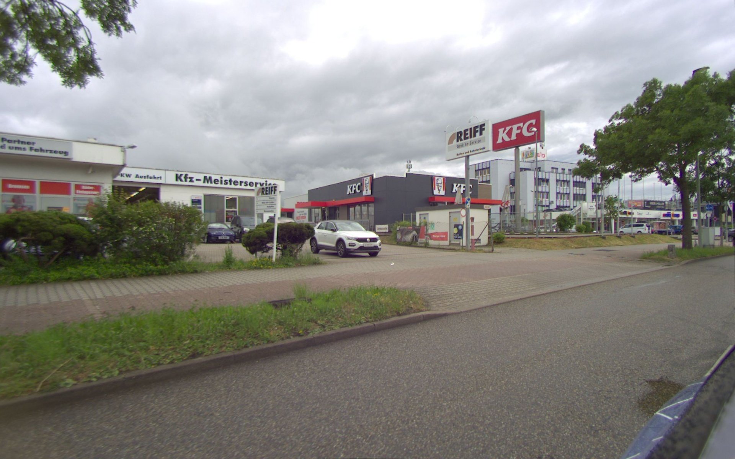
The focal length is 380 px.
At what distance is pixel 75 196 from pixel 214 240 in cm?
700

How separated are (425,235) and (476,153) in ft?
19.8

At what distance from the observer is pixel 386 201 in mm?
35691

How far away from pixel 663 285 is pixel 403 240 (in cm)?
1624

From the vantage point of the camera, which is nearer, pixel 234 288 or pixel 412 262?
pixel 234 288

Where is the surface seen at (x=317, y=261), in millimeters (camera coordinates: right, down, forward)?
(-1497, 1172, 12695)

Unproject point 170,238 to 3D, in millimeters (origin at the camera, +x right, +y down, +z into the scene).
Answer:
(-5002, 323, 9899)

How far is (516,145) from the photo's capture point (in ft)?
134

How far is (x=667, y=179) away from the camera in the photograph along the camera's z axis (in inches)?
661

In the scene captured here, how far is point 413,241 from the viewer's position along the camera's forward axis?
24.4 m

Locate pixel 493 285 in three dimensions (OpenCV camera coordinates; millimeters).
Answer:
(3078, 1365, 8929)

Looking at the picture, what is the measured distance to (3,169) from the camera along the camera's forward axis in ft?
53.5

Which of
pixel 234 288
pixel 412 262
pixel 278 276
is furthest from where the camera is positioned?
pixel 412 262

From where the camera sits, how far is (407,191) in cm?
3674

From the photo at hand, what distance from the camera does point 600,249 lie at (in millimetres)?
22525

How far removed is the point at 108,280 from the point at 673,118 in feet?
71.7

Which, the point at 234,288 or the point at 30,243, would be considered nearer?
the point at 234,288

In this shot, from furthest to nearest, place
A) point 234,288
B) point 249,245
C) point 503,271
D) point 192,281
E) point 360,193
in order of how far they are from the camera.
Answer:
1. point 360,193
2. point 249,245
3. point 503,271
4. point 192,281
5. point 234,288

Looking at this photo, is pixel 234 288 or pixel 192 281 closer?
pixel 234 288

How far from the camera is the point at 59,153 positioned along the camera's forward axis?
16.6m

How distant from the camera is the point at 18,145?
15764 millimetres

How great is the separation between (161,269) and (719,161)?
104 ft

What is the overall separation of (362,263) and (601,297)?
684cm
